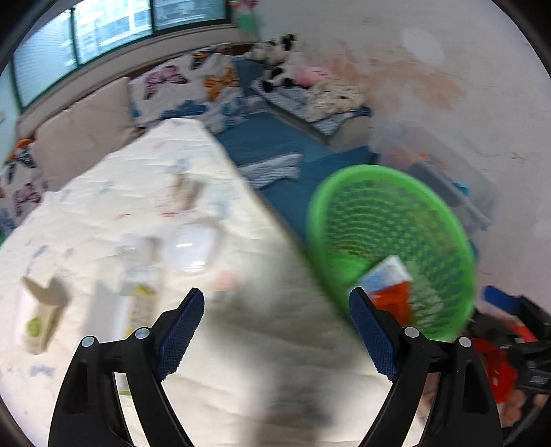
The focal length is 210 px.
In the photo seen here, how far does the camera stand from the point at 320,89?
2.568 feet

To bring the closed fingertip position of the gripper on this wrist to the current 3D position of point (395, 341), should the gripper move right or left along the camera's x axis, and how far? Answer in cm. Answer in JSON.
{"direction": "right", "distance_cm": 4.7}

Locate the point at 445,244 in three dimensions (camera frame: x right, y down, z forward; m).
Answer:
(0.285, 0.017, 0.269)

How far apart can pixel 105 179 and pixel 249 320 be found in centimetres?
36.1

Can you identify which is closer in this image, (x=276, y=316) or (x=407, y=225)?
(x=276, y=316)

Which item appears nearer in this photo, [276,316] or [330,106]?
[276,316]

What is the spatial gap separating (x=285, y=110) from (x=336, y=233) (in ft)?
2.828

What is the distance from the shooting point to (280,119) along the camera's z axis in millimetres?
1060

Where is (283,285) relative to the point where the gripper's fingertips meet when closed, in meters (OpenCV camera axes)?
(0.008, 0.013, 0.061)

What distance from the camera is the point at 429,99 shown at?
52.5 cm

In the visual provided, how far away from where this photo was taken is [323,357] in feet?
0.504

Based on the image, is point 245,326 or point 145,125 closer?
point 245,326

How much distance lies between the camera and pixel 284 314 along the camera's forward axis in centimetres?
17.6

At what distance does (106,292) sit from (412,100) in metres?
1.046

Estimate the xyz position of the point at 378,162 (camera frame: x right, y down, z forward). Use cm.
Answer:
(33.5, -23.1, 59.9)

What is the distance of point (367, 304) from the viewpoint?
0.298 ft

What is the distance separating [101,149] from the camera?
663 millimetres

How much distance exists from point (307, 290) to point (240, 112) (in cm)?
109.1

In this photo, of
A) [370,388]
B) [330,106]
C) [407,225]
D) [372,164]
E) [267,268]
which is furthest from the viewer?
[372,164]

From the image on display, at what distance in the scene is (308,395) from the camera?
13.4 centimetres

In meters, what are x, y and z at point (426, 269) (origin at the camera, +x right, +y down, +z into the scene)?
(0.274, 0.065, 0.310)

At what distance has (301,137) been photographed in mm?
937

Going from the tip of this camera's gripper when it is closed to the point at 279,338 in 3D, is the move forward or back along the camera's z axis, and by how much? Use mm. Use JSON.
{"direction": "forward", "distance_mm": 33}

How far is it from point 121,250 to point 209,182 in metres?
0.147

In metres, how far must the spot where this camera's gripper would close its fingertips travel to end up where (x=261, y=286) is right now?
0.063

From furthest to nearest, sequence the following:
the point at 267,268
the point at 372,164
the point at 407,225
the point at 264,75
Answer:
the point at 264,75 → the point at 372,164 → the point at 407,225 → the point at 267,268

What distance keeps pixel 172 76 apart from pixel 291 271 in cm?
103.4
